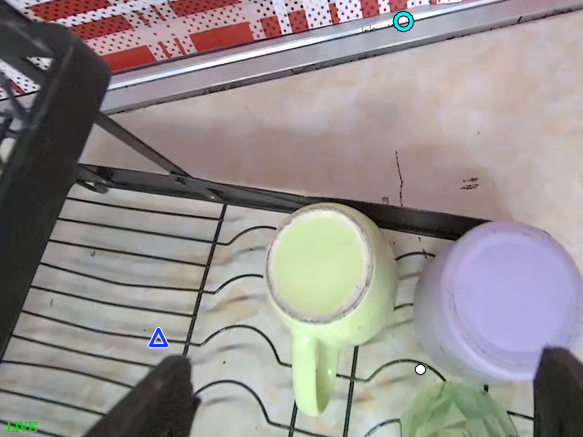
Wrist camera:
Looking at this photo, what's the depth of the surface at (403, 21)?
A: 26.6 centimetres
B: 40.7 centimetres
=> B: 40.7 centimetres
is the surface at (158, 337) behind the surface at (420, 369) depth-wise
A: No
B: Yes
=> B: Yes
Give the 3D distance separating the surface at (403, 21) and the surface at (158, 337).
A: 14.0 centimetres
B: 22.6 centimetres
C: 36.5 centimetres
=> C: 36.5 centimetres
